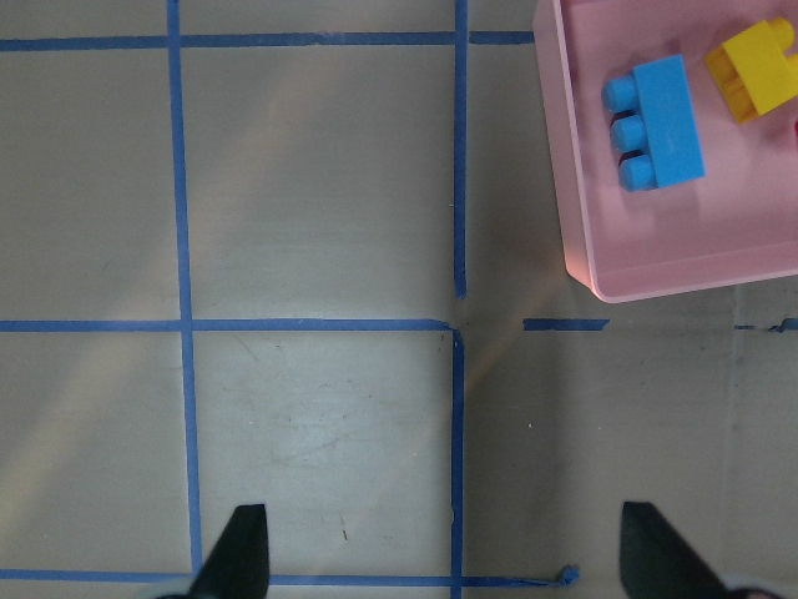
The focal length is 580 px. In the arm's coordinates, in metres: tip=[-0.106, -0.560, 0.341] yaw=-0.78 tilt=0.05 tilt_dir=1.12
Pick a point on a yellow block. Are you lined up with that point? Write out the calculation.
Yellow block: at (752, 71)
Going straight down, the gripper lands at: (426, 339)
Gap right in the image ≈ 0.251 m
Gap up in the image ≈ 0.208 m
Image right, in the arm's axes = (cos(yaw), sin(yaw)) = (cos(-0.78), sin(-0.78)) = (0.711, -0.703)
Image up, in the arm's axes = (-sin(yaw), cos(yaw)) = (0.703, 0.711)
Move = gap right × image right + gap up × image up = 0.251 × (0.711, -0.703) + 0.208 × (0.703, 0.711) = (0.325, -0.029) m
Target = tip + move = (-0.106, -0.560) + (0.325, -0.029) = (0.219, -0.589) m
Length of the move = √(0.325² + (-0.029)²) = 0.326 m
Lined up (within 0.02 m)? 0.326 ≥ 0.02, so no
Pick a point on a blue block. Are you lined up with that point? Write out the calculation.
Blue block: at (655, 125)
Going straight down, the gripper lands at: (426, 339)
Gap right in the image ≈ 0.179 m
Gap up in the image ≈ 0.170 m
Image right, in the arm's axes = (cos(yaw), sin(yaw)) = (cos(-0.78), sin(-0.78)) = (0.711, -0.703)
Image up, in the arm's axes = (-sin(yaw), cos(yaw)) = (0.703, 0.711)
Move = gap right × image right + gap up × image up = 0.179 × (0.711, -0.703) + 0.170 × (0.703, 0.711) = (0.247, -0.005) m
Target = tip + move = (-0.106, -0.560) + (0.247, -0.005) = (0.141, -0.565) m
Length of the move = √(0.247² + (-0.005)²) = 0.247 m
Lined up (within 0.02 m)? 0.247 ≥ 0.02, so no
